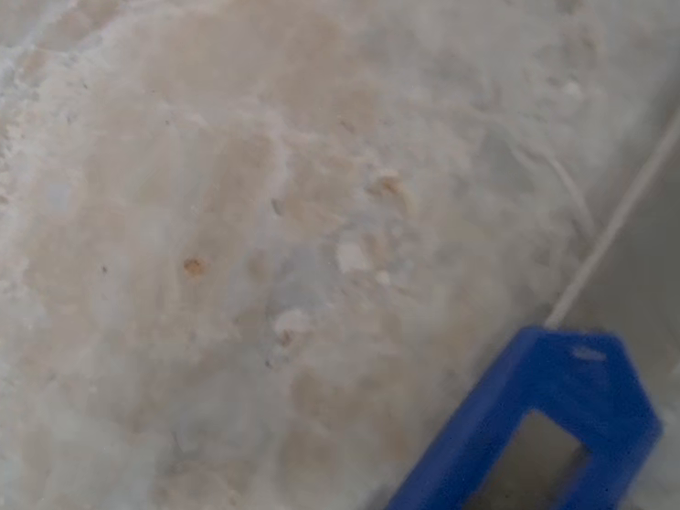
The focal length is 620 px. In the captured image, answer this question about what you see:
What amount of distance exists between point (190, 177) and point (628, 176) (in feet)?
0.248

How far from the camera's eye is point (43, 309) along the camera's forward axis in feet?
0.398

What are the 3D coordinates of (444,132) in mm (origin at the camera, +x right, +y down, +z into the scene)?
(17, -20, 105)

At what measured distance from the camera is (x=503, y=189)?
0.104 meters

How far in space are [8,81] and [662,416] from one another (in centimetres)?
13.3

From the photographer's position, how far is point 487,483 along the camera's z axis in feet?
0.341

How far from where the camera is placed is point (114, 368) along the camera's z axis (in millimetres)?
119

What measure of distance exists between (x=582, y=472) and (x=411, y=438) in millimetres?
27

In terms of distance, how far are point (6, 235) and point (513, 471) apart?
104 millimetres

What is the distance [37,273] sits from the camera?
0.121 meters

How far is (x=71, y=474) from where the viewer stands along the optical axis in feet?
0.398

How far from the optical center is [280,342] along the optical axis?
0.368ft

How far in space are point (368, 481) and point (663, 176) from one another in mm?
67

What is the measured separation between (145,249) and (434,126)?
0.058m

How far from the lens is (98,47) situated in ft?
0.384

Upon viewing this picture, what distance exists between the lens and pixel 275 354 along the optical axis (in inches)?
4.42

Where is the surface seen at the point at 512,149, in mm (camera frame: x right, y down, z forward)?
(28, -16, 103)

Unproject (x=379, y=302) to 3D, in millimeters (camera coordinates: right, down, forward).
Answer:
(6, 8, 109)
